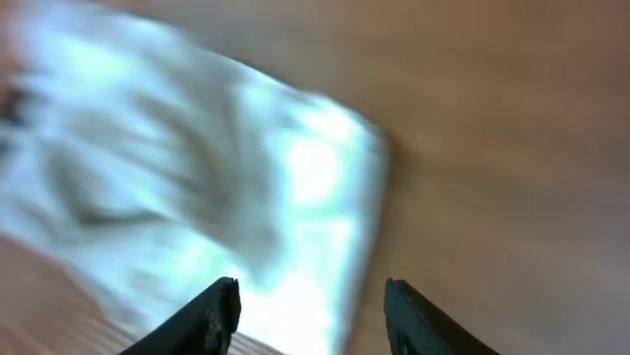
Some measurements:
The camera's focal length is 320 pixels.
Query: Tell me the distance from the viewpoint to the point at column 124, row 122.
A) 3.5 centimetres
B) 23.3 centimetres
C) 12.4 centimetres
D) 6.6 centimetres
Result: B
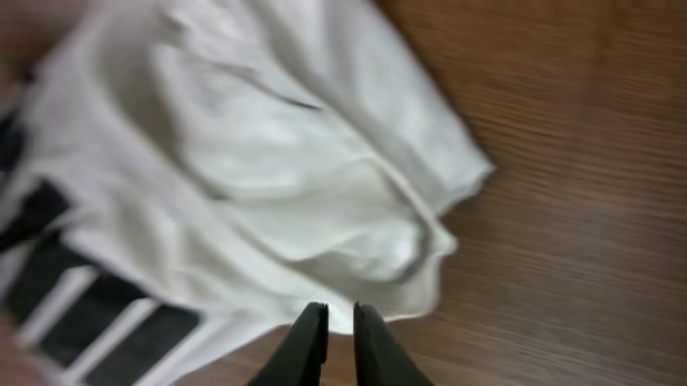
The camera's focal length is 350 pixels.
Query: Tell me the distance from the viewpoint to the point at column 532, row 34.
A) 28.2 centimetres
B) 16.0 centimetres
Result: B
